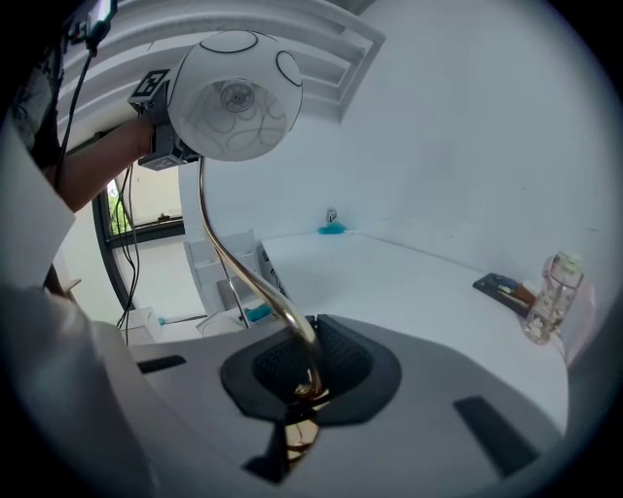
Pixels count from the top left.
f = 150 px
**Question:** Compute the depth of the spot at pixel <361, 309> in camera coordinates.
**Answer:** Maybe 28.1 centimeters.

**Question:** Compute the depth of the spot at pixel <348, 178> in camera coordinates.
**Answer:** Maybe 94.5 centimeters.

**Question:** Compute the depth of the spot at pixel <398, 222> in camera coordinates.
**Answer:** Maybe 66.8 centimeters.

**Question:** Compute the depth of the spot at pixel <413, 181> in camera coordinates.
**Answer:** Maybe 55.9 centimeters.

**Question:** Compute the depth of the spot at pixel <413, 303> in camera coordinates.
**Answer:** Maybe 27.6 centimeters.

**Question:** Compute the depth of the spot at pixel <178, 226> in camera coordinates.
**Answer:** Maybe 84.5 centimeters.

